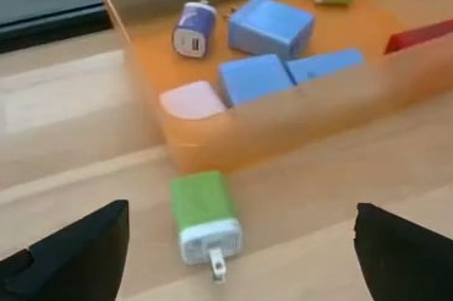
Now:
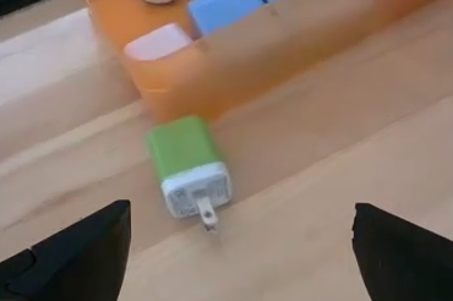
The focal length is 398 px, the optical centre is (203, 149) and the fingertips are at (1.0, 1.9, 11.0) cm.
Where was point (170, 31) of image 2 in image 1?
[202, 88]
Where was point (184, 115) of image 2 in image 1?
[206, 169]
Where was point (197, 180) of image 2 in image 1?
[213, 233]
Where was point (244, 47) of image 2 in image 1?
[269, 118]
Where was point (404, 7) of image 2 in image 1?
[410, 100]
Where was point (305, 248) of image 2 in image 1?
out of view
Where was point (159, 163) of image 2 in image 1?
[179, 211]
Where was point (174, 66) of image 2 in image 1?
[207, 128]
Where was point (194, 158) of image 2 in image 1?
[211, 212]
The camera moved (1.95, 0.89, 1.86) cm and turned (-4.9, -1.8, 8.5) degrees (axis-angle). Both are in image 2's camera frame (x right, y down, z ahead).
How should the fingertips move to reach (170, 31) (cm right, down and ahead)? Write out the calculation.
Same point in image 1: (202, 88)
Lens distortion: small
Corrected for the turn = (202, 88) rotated by (4.9, 1.8, -8.5) degrees = (203, 53)
Shift in x = 203 - 170 = 33 px
Pixels from centre = 203 - 203 = 0 px
Depth = (focal length · move right - pixels from centre · move ahead) / shift = (398 · 1.95 - 0 · 1.86) / 33 = (776.1 - 0) / 33 = 776.1 / 33 = 23.5 cm
Right of the camera = (x - centre x) · depth / focal length = (170 - 203) · 23.5 / 398 = -1.9 cm
Down from the camera = (y - centre y) · depth / focal length = (31 - 149) · 23.5 / 398 = -7.0 cm
Offset = (right, down, depth) - fingertips = (-1.9, -7.0, 23.5) - (1.0, 1.9, 11.0) = (-2.9, -8.9, 12.5) cm
Between the fingers? no
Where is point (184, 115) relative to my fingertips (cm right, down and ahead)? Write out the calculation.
Same point in image 1: (206, 169)
Lens distortion: small
Corrected for the turn = (206, 169) rotated by (4.9, 1.8, -8.5) degrees = (219, 133)
Shift in x = 219 - 184 = 35 px
Pixels from centre = 219 - 203 = 16 px
Depth = (focal length · move right - pixels from centre · move ahead) / shift = (398 · 1.95 - 16 · 1.86) / 35 = (776.1 - 29.76) / 35 = 746.34 / 35 = 21.3 cm
Right of the camera = (x - centre x) · depth / focal length = (184 - 203) · 21.3 / 398 = -1.0 cm
Down from the camera = (y - centre y) · depth / focal length = (115 - 149) · 21.3 / 398 = -1.8 cm
Offset = (right, down, depth) - fingertips = (-1.0, -1.8, 21.3) - (1.0, 1.9, 11.0) = (-2.0, -3.7, 10.3) cm
Between the fingers? no
